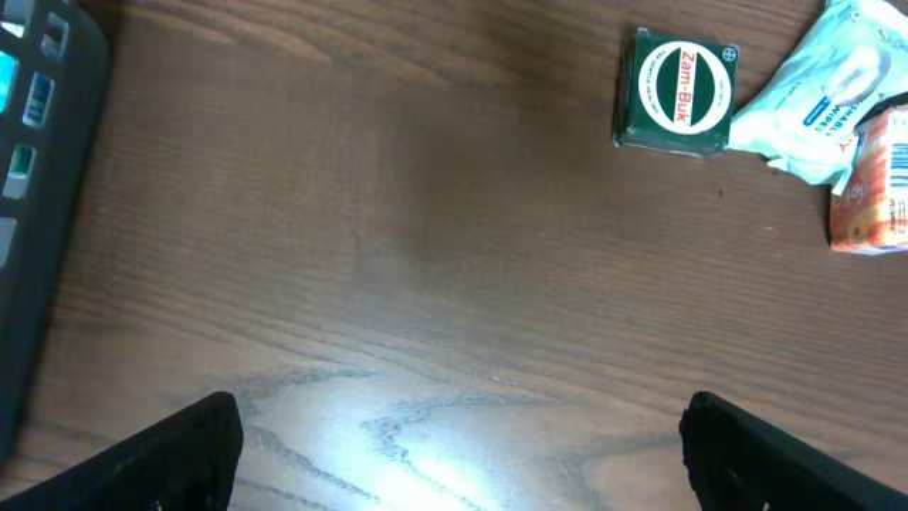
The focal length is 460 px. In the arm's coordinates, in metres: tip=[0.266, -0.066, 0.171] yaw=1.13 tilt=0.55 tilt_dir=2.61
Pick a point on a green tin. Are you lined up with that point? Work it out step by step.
Green tin: at (676, 91)
Where the gripper would land: (438, 340)
Error right in the image ≈ 0.135 m
Error up in the image ≈ 0.145 m
Image right, in the arm's axes = (cos(yaw), sin(yaw)) = (cos(1.13), sin(1.13)) = (0.427, 0.904)
Image up, in the arm's axes = (-sin(yaw), cos(yaw)) = (-0.904, 0.427)
Move = error right · image right + error up · image up = 0.135 · (0.427, 0.904) + 0.145 · (-0.904, 0.427) = (-0.073, 0.184) m
New position = tip + move = (0.266, -0.066) + (-0.073, 0.184) = (0.193, 0.118) m
Length of the move = √((-0.073)² + 0.184²) = 0.198 m
Lined up (within 0.02 m)? 0.198 ≥ 0.02, so no
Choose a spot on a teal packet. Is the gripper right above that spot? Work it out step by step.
Teal packet: at (843, 70)
Where the gripper would land: (438, 340)
Error right in the image ≈ 0.230 m
Error up in the image ≈ 0.158 m
Image right, in the arm's axes = (cos(yaw), sin(yaw)) = (cos(1.13), sin(1.13)) = (0.427, 0.904)
Image up, in the arm's axes = (-sin(yaw), cos(yaw)) = (-0.904, 0.427)
Move = error right · image right + error up · image up = 0.230 · (0.427, 0.904) + 0.158 · (-0.904, 0.427) = (-0.045, 0.275) m
New position = tip + move = (0.266, -0.066) + (-0.045, 0.275) = (0.221, 0.209) m
Length of the move = √((-0.045)² + 0.275²) = 0.279 m
Lined up (within 0.02 m)? 0.279 ≥ 0.02, so no
